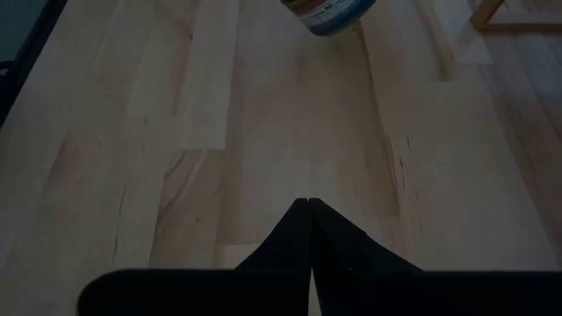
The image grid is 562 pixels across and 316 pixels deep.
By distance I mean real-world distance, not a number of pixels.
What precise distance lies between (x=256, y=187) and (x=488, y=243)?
17.9cm

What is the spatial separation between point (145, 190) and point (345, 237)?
193mm

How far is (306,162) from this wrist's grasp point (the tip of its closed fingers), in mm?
128

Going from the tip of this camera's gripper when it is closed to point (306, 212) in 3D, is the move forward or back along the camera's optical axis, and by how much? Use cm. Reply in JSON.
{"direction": "back", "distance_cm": 2.0}

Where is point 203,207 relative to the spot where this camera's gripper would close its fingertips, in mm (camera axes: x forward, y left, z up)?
(107, 72, -18)

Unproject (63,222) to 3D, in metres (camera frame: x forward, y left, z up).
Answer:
(0.208, 0.162, -0.046)

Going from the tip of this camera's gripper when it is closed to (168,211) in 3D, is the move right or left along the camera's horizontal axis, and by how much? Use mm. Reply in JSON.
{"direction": "left", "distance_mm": 98}

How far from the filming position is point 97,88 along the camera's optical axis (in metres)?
0.265

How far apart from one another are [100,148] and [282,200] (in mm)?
157

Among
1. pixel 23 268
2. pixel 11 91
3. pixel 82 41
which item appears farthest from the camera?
pixel 82 41

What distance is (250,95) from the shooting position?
0.875 ft

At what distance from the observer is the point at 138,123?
24.9 cm

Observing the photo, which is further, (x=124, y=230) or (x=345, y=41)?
(x=345, y=41)

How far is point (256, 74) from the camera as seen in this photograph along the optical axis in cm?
27.9

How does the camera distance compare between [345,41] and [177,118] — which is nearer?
[177,118]

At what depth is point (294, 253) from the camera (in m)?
0.063

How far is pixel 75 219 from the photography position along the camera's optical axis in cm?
20.9

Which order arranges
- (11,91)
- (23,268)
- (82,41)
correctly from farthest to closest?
1. (82,41)
2. (11,91)
3. (23,268)

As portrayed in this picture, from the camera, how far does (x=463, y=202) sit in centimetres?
22.5

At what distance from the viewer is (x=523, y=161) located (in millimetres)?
243

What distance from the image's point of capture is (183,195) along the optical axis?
0.220 m

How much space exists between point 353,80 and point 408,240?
6.11 inches

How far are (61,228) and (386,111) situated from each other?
280mm

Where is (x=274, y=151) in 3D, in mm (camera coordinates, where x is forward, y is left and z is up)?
(241, 8, 7)

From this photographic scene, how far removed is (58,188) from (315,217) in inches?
8.96

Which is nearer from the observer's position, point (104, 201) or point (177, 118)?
point (104, 201)

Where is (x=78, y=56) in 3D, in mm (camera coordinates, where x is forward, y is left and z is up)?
(282, 205, 103)
